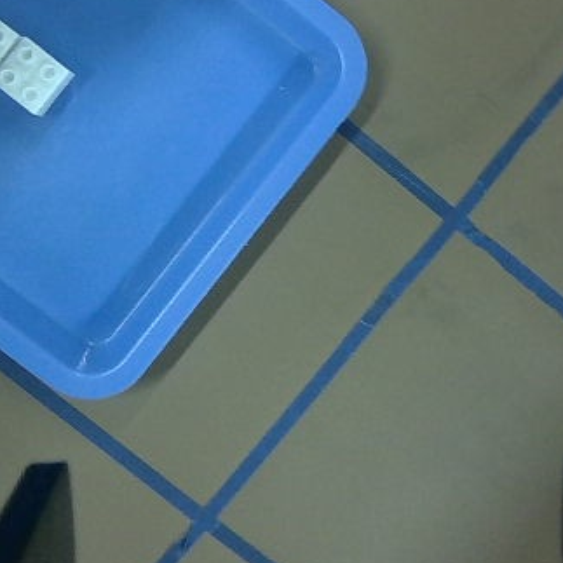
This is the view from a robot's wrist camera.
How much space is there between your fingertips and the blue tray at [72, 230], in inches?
13.6 in.

